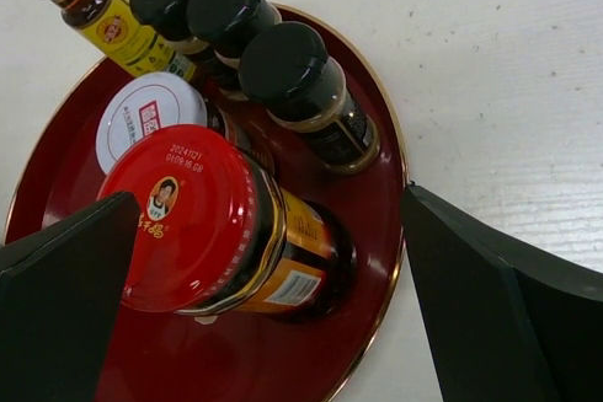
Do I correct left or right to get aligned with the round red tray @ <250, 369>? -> Left
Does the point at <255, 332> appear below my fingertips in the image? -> Yes
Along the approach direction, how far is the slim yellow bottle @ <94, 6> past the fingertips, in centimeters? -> Approximately 15.6 cm
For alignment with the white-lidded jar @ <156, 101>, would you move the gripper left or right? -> Left
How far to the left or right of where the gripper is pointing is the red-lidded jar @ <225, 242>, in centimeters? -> Left by 1.3 cm
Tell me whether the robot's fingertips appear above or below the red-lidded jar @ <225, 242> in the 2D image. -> Above
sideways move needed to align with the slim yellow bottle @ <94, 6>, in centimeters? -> Left by 10.3 cm
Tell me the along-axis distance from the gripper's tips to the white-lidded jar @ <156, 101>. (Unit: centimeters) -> Approximately 8.8 cm
